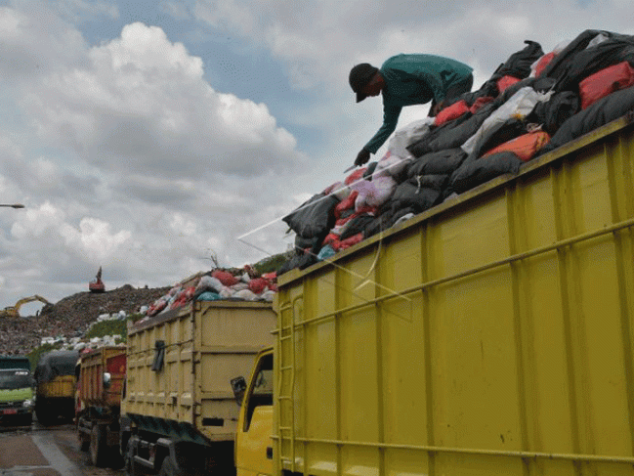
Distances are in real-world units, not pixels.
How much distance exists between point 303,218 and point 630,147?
11.6 ft

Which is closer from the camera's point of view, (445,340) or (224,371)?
(445,340)

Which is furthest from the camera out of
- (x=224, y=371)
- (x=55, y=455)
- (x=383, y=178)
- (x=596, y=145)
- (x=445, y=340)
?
(x=55, y=455)

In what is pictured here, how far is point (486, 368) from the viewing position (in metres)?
3.34

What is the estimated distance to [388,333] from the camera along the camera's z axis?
13.7 ft

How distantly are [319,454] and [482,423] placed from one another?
70.7 inches

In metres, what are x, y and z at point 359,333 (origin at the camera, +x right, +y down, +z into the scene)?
(0.25, 0.58, 4.50)

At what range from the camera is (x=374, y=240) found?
14.4ft

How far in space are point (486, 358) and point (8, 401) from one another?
2712 centimetres

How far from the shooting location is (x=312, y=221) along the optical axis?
5.84m

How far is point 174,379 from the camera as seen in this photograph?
9508 mm

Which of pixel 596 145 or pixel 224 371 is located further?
pixel 224 371

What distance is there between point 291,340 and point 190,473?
4223 mm

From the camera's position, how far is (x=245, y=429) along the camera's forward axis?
660 cm

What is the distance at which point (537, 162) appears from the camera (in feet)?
10.2

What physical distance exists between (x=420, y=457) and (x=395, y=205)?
1.59 metres

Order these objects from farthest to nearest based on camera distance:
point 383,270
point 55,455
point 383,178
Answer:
1. point 55,455
2. point 383,178
3. point 383,270

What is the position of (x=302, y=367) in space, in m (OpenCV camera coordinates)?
(-0.10, 0.91, 5.23)

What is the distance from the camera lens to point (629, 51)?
374 cm

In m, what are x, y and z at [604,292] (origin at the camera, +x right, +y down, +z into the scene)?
(1.06, 0.20, 2.73)

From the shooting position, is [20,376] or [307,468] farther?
[20,376]

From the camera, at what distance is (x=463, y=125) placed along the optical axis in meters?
4.61

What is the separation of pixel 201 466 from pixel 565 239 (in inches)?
271
